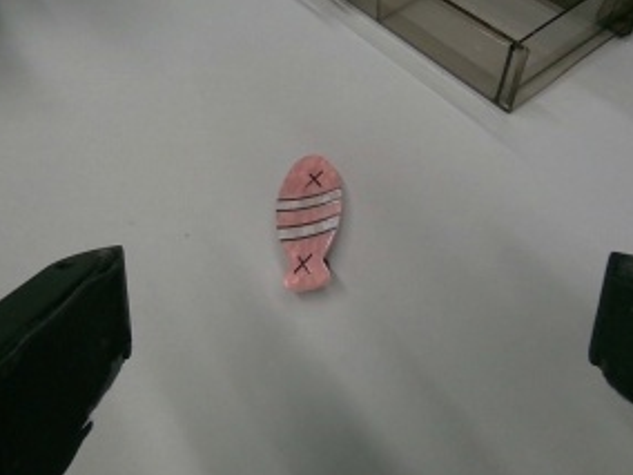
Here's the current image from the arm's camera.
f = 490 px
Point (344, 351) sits 15cm from the camera.
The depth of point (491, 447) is 13cm.
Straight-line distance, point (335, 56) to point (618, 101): 12cm.
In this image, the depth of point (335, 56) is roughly 22cm.
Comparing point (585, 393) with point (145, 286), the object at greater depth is point (145, 286).
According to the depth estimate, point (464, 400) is 14cm from the camera.
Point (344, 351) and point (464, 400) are 4cm apart.
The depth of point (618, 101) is 19cm.
